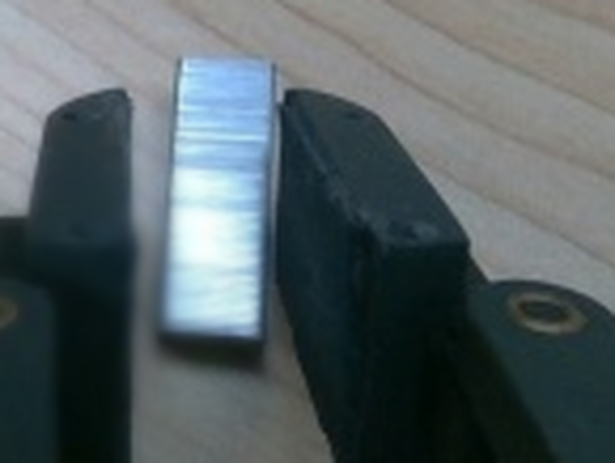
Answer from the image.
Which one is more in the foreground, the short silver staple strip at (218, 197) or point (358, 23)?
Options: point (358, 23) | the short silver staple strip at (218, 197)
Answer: the short silver staple strip at (218, 197)
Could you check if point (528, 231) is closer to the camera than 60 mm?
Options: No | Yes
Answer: No
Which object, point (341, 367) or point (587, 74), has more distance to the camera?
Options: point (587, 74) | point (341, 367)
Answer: point (587, 74)
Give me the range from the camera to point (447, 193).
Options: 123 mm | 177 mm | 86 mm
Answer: 123 mm
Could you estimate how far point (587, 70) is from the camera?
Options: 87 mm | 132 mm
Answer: 132 mm
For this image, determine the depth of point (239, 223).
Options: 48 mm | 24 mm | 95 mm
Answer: 95 mm
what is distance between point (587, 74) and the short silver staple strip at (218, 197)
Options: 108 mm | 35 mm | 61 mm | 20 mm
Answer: 61 mm
